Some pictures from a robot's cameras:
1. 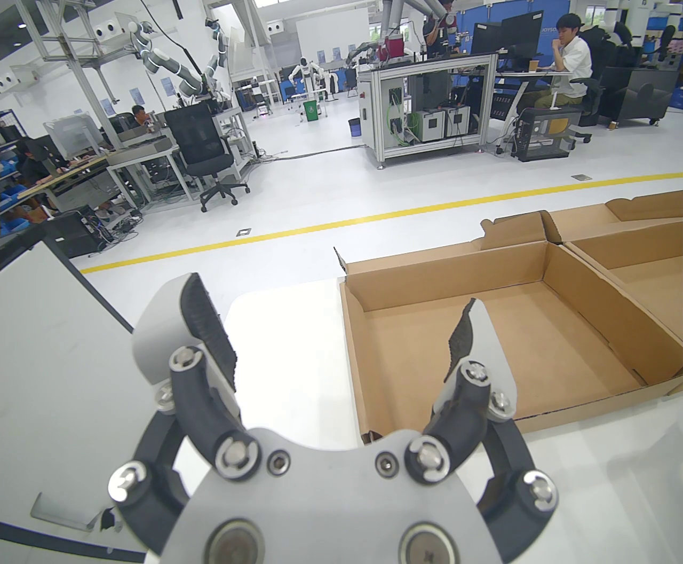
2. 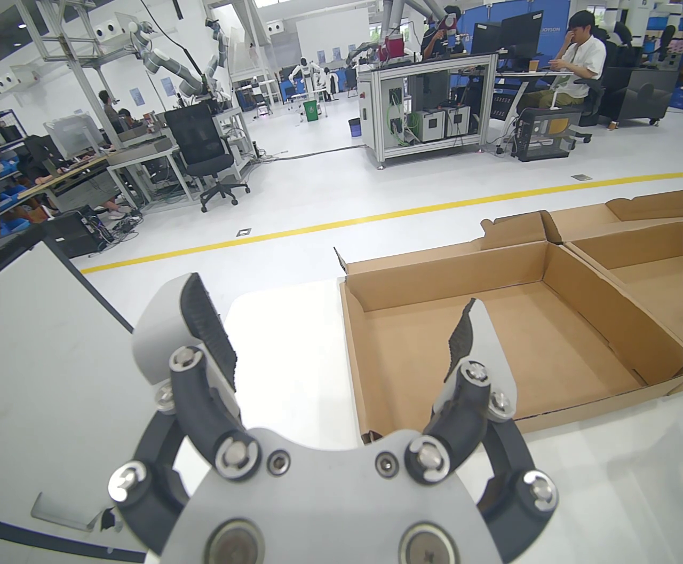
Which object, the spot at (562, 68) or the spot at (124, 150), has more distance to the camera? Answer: the spot at (124, 150)
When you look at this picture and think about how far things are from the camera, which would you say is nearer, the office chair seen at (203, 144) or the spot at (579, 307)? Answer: the spot at (579, 307)
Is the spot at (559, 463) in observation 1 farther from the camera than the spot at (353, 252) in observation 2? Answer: no
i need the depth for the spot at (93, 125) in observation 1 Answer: 119 inches
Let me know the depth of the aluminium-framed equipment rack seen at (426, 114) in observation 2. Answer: 102 inches
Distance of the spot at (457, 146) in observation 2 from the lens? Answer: 116 inches
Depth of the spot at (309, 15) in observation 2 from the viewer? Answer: 183 inches
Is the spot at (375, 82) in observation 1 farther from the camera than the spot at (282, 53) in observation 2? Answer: no
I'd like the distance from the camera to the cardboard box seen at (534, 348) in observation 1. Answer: 12 inches
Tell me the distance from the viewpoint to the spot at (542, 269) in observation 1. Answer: 15 inches
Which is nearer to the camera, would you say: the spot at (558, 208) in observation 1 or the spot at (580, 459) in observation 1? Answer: the spot at (580, 459) in observation 1
